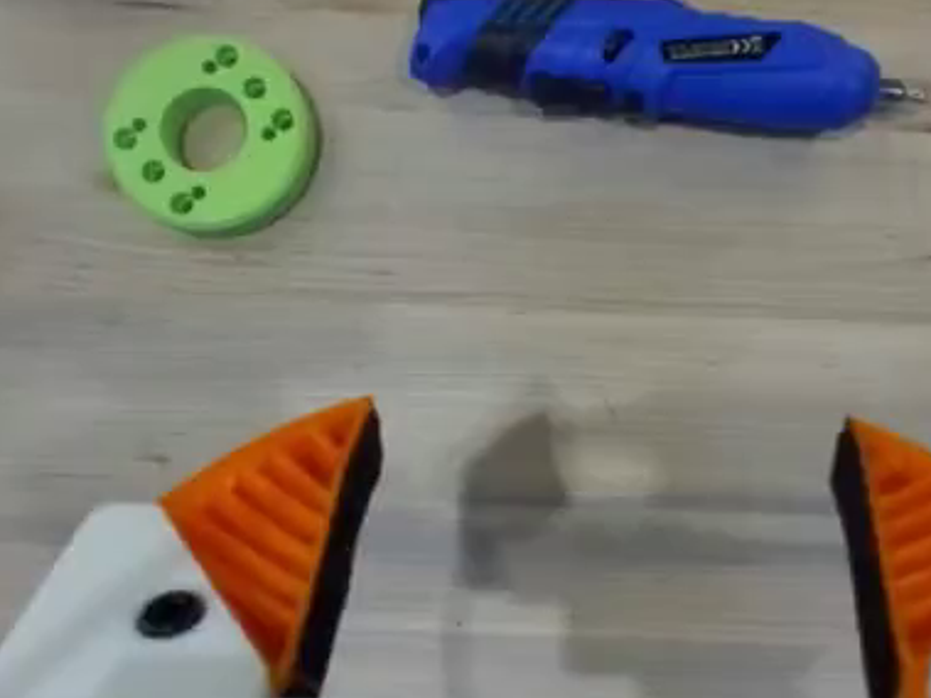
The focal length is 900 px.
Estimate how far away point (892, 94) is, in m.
0.42
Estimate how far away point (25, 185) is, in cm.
41.5
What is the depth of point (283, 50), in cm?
42.3
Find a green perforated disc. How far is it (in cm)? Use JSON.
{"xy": [207, 72], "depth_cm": 40.2}
